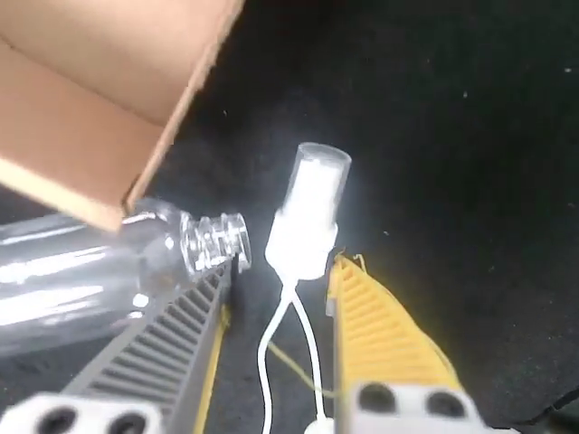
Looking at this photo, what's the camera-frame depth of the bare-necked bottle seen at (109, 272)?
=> 13.4 cm
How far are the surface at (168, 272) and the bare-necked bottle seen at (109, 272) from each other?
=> 1.9 cm
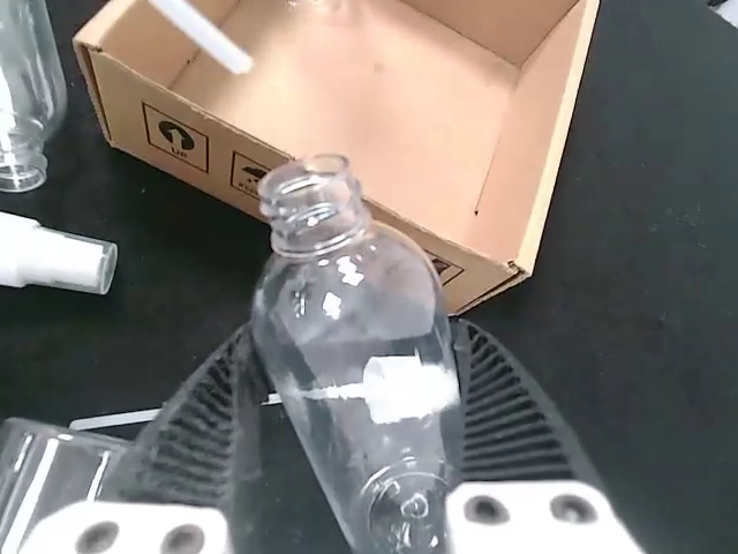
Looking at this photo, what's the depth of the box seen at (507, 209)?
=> 19.3 cm
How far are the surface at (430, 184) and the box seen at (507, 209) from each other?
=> 4.6 cm
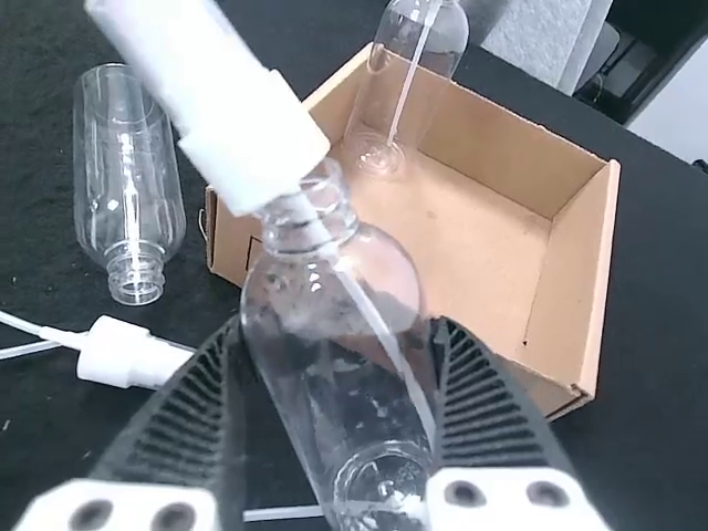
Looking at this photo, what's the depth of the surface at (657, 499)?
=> 21.2 cm
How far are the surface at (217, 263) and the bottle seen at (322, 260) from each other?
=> 12.9 cm
